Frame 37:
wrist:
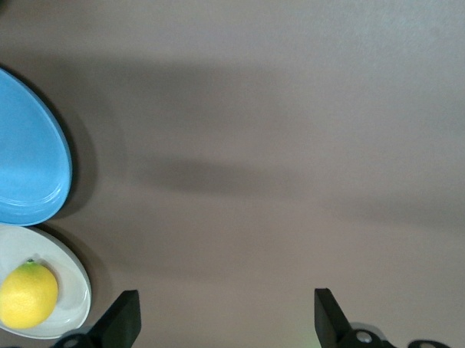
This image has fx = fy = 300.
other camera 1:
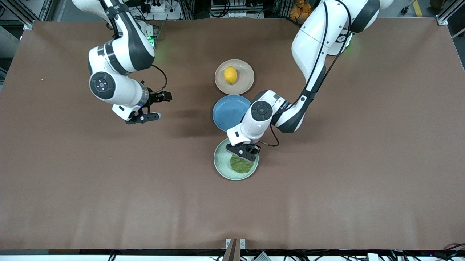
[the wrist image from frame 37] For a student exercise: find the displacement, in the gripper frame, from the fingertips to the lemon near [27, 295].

Left 26.7 centimeters, down 10.5 centimeters, forward 20.2 centimeters

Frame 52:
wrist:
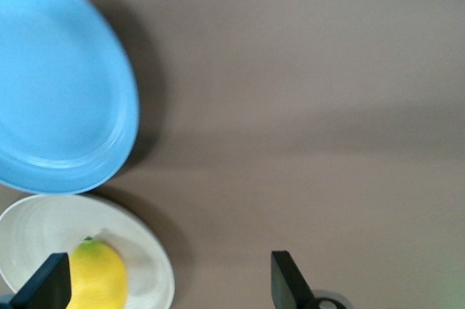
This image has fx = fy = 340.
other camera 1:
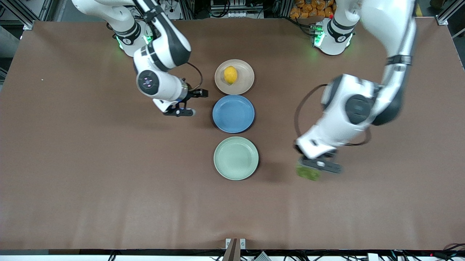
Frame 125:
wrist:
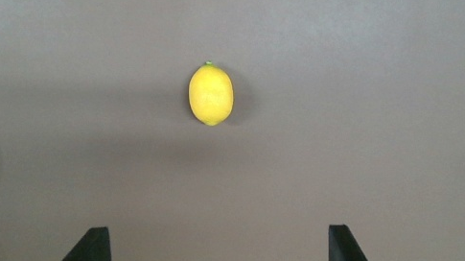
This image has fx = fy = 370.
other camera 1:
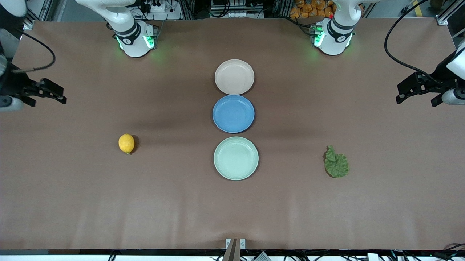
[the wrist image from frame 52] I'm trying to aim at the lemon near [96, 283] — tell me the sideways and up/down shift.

Left 7.9 centimeters, down 9.9 centimeters

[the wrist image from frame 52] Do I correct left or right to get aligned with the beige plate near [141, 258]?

Left

